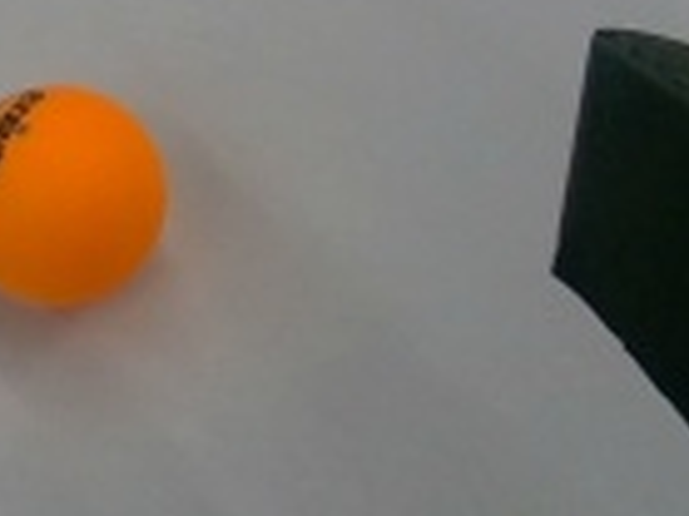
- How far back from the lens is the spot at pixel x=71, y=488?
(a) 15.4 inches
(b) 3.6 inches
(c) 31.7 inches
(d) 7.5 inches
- d
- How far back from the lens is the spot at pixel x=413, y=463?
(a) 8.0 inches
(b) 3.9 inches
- a
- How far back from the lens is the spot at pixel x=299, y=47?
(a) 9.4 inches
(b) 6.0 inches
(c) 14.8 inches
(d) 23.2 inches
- a
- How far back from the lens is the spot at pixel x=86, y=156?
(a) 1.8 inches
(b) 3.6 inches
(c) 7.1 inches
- c
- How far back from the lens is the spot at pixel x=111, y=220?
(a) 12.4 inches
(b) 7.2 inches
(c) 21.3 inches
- b
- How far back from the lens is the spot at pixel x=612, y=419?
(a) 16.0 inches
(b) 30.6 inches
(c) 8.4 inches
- c
